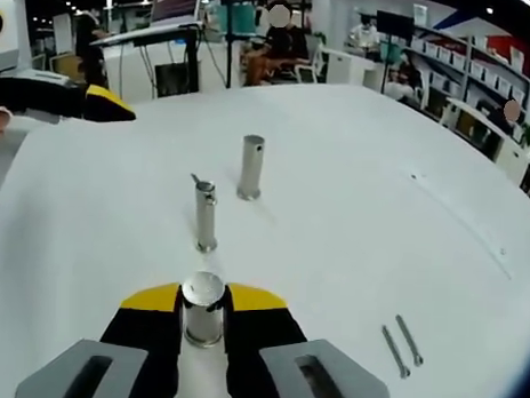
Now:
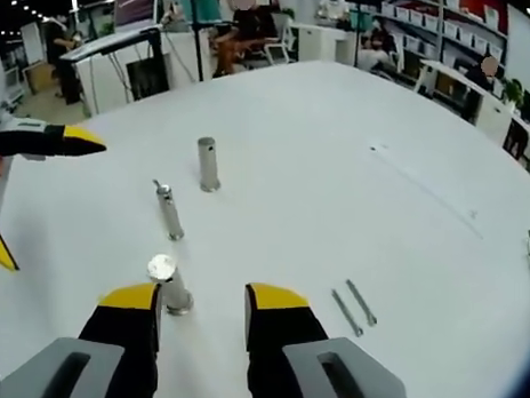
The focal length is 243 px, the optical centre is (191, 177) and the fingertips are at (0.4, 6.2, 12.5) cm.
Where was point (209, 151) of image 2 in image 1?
[257, 151]
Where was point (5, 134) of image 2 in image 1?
[18, 81]
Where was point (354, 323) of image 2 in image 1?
[402, 363]
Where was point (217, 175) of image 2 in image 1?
[258, 182]
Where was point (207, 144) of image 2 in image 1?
[255, 143]
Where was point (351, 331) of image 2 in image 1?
[398, 372]
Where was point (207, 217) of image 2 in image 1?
[245, 229]
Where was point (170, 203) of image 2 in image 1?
[211, 203]
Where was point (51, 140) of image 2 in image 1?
[71, 96]
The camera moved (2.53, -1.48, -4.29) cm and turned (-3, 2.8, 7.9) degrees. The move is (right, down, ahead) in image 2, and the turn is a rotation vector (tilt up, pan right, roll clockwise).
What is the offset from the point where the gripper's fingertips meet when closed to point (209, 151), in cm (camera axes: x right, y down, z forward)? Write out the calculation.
In image 1: (257, 151)
Lens distortion: small
Without the rotation = (257, 151) rotated by (3, -2.8, -7.9) degrees = (240, 130)
Parallax in x = 240 - 209 = 31 px
Pixels from centre = 240 - 191 = 49 px
Depth = (focal length · move right - pixels from centre · move ahead) / parallax = (243 · 2.53 - 49 · (-4.29)) / 31 = (614.79 - (-210.21)) / 31 = 825 / 31 = 26.6 cm
Right of the camera = (x - centre x) · depth / focal length = (209 - 191) · 26.6 / 243 = 2.0 cm
Down from the camera = (y - centre y) · depth / focal length = (151 - 177) · 26.6 / 243 = -2.8 cm
From the fingertips = (right, down, depth) - fingertips = (2.0, -2.8, 26.6) - (0.4, 6.2, 12.5) = (1.6, -9.0, 14.1) cm
Between the fingers? no
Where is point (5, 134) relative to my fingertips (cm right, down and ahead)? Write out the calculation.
In image 1: (18, 81)
Lens distortion: too large to triangulate
Depth ≈ 18.6 cm
Right of the camera ≈ -18.5 cm
Down from the camera ≈ -4.3 cm
From the fingertips = (right, down, depth) - fingertips = (-18.5, -4.3, 18.6) - (0.4, 6.2, 12.5) = (-18.9, -10.5, 6.1) cm
Between the fingers? no
